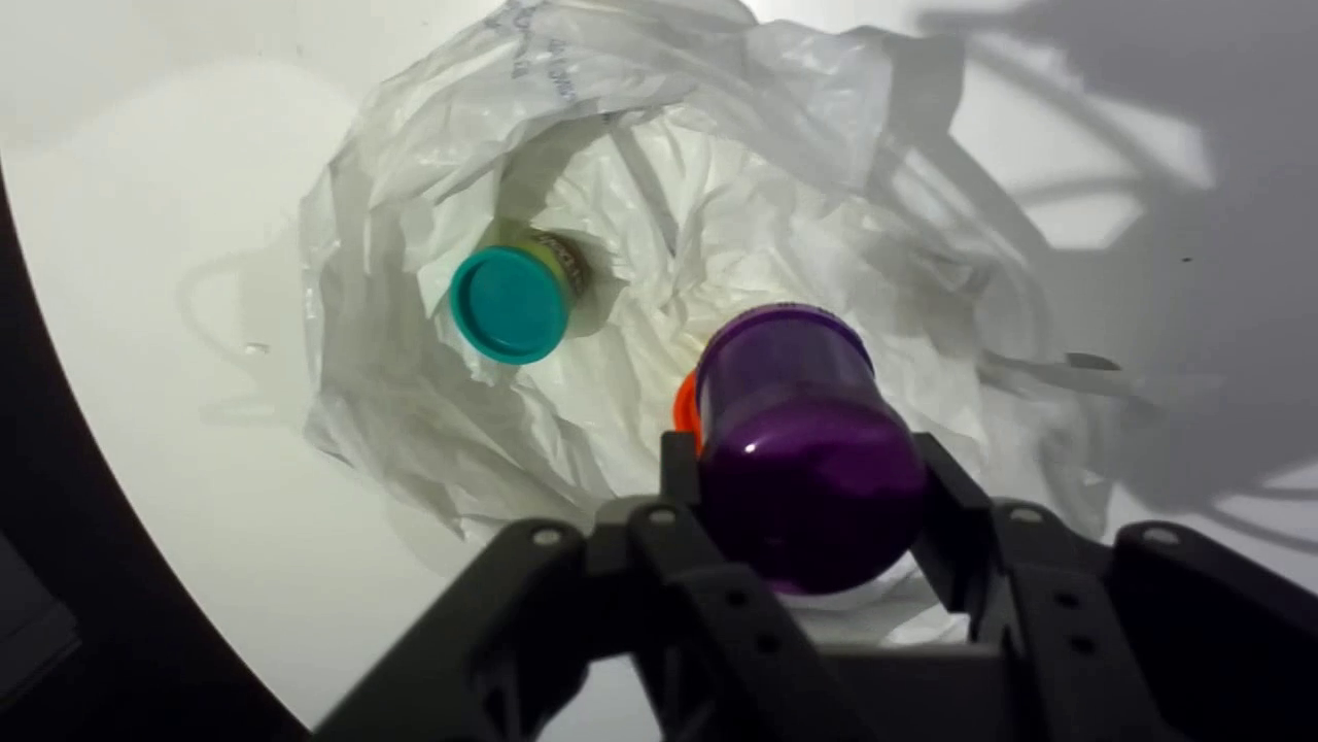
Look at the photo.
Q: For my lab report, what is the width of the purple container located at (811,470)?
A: Roughly 3.7 cm.
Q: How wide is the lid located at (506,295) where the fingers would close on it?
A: It measures about 5.0 cm.
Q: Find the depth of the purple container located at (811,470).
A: Around 13.3 cm.
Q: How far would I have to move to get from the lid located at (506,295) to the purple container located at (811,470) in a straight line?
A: Somewhere around 20.7 cm.
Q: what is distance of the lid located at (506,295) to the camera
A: About 31.3 cm from the camera.
